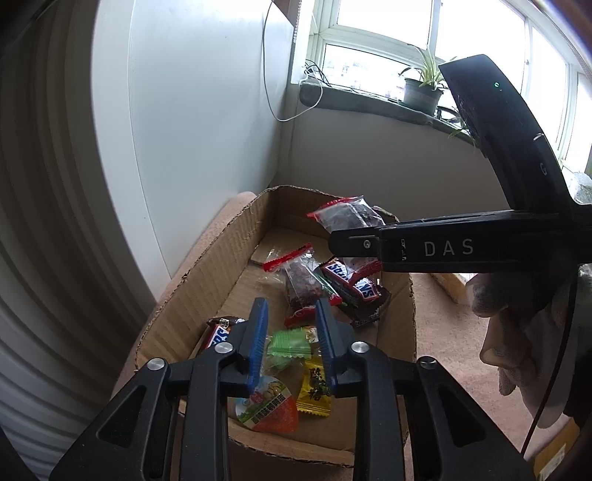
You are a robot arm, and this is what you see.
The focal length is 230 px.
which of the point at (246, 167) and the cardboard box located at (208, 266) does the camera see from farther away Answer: The point at (246, 167).
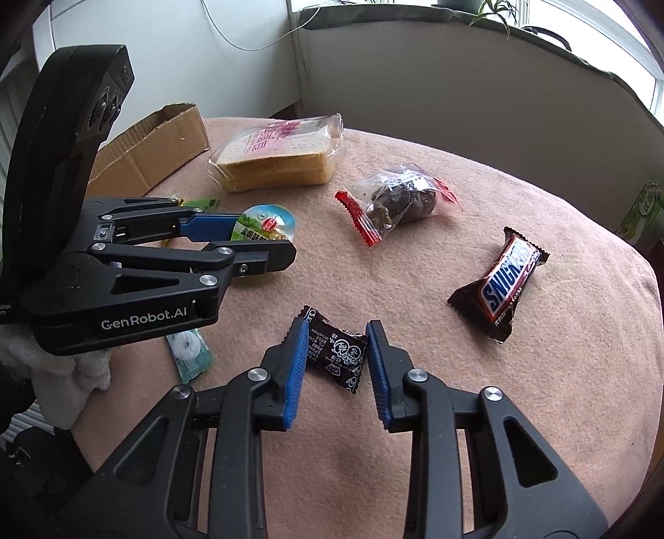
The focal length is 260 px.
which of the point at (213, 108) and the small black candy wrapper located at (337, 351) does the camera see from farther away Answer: The point at (213, 108).
